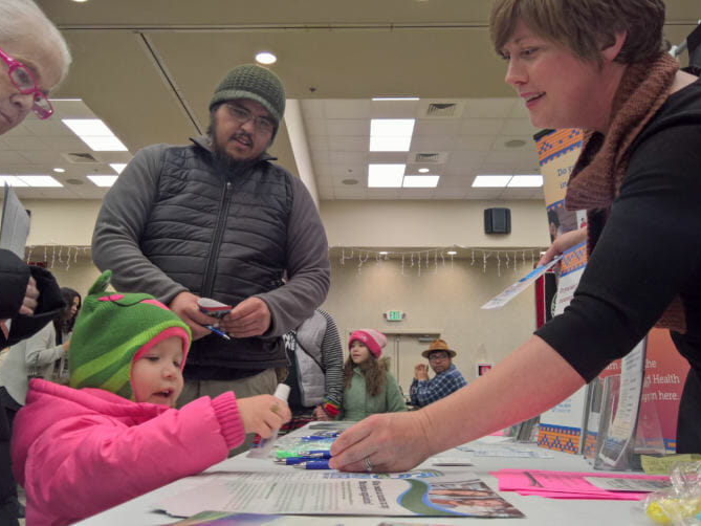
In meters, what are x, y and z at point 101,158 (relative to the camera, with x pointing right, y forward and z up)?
(-3.40, 7.91, 1.42)

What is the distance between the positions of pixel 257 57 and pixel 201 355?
3376 millimetres

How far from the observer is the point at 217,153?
66.5 inches

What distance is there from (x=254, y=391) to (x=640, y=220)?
1.10 m

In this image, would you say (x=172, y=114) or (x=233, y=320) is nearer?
(x=233, y=320)

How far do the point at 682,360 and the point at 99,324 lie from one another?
4.76 feet

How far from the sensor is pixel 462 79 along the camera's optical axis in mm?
4739

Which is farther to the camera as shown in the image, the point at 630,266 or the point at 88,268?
the point at 88,268

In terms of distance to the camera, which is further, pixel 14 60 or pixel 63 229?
pixel 63 229

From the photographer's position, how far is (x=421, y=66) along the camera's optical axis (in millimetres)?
4530

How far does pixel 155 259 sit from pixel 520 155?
7582 millimetres

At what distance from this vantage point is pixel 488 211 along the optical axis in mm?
10379

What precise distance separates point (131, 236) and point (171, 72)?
11.1ft

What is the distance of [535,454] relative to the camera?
1404mm

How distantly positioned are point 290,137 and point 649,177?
5.54 metres

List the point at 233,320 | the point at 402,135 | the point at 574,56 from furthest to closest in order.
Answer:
1. the point at 402,135
2. the point at 233,320
3. the point at 574,56

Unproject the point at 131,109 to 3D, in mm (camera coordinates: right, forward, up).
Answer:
(-1951, 5175, 1367)

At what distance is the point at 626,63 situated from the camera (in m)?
0.88

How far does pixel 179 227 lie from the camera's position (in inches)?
62.4

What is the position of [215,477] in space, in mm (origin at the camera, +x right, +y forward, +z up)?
(-199, 860, -315)

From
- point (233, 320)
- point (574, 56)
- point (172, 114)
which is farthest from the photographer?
point (172, 114)

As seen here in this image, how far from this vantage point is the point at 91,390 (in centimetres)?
117

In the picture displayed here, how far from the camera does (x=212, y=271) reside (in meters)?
1.57
